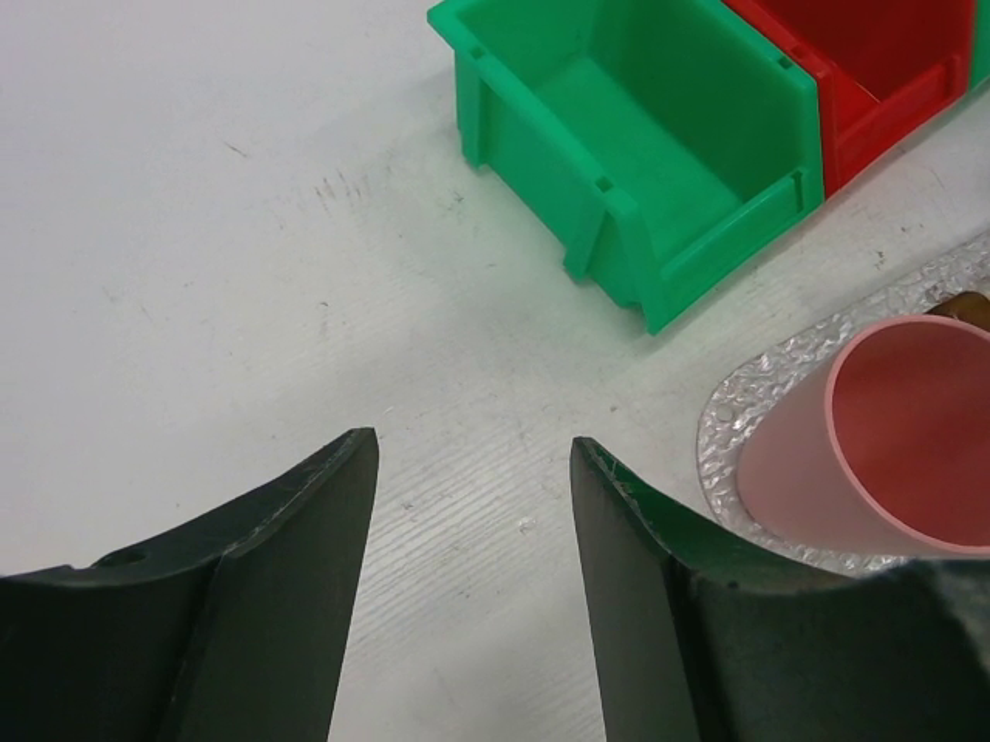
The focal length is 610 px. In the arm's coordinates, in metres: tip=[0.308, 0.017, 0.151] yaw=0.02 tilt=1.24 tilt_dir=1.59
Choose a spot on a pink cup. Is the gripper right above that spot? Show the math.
Pink cup: pixel (868, 462)
Spot straight below the gripper: (480, 520)
Offset right in the picture ≈ 0.176 m
Offset up in the picture ≈ 0.025 m
Picture right, in the arm's axes = (cos(yaw), sin(yaw)) = (cos(0.02), sin(0.02)) = (1.000, 0.020)
Picture up, in the arm's axes = (-sin(yaw), cos(yaw)) = (-0.020, 1.000)
Move = offset right * picture right + offset up * picture up = 0.176 * (1.000, 0.020) + 0.025 * (-0.020, 1.000) = (0.175, 0.029) m
Goal = tip + move = (0.308, 0.017) + (0.175, 0.029) = (0.483, 0.046) m
Distance to move = sqrt(0.175^2 + 0.029^2) = 0.177 m
Lined up (within 0.02 m)? 0.177 >= 0.02, so no
